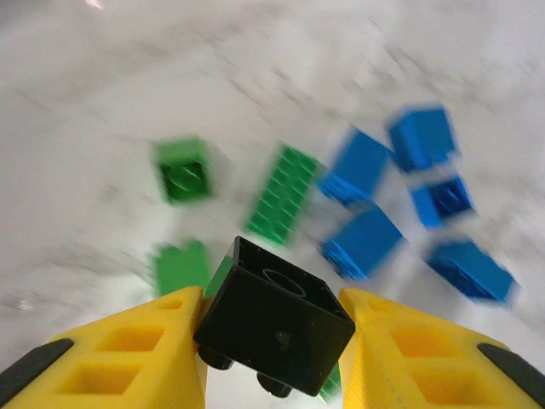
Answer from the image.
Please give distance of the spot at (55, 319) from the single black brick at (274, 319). I'd say 18.4 cm.
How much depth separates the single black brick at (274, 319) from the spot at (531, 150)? By about 20.8 cm.
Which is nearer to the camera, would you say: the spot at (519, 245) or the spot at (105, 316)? Should be the spot at (105, 316).
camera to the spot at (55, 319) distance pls The spot at (55, 319) sits about 19.8 cm away.
